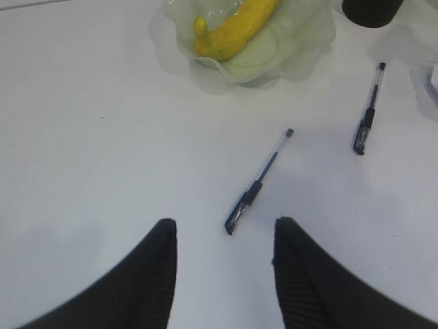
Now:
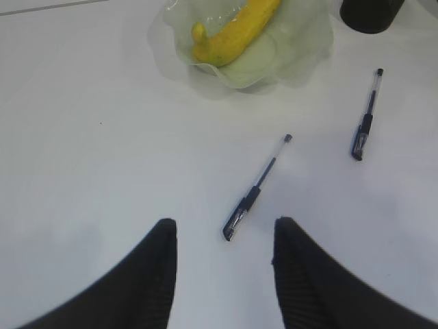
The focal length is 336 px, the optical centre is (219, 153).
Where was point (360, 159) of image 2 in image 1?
[362, 153]
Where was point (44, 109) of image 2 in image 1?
[45, 103]
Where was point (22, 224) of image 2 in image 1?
[24, 218]
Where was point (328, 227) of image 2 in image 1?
[329, 221]
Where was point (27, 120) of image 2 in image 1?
[28, 114]
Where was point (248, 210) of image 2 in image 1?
[249, 205]
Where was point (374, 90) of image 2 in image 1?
[376, 85]
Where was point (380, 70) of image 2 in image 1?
[383, 65]
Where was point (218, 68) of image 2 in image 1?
[220, 62]
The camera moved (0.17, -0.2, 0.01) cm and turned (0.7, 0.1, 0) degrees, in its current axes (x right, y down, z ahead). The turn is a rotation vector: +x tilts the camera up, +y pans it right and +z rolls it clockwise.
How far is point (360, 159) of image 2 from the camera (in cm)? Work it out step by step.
Same point in image 1: (362, 153)
Lens distortion: small
Without the rotation = (362, 153) rotated by (-0.7, -0.1, 0) degrees = (361, 157)
Disparity in y = 157 - 159 = -2 px, too small to triangulate
Depth by eye: about 40.2 cm
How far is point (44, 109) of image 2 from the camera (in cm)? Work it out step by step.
Same point in image 1: (45, 103)
Lens distortion: small
Without the rotation = (45, 103) rotated by (-0.7, -0.1, 0) degrees = (45, 107)
Disparity in y = 107 - 109 = -2 px, too small to triangulate
Depth by eye: about 43.2 cm
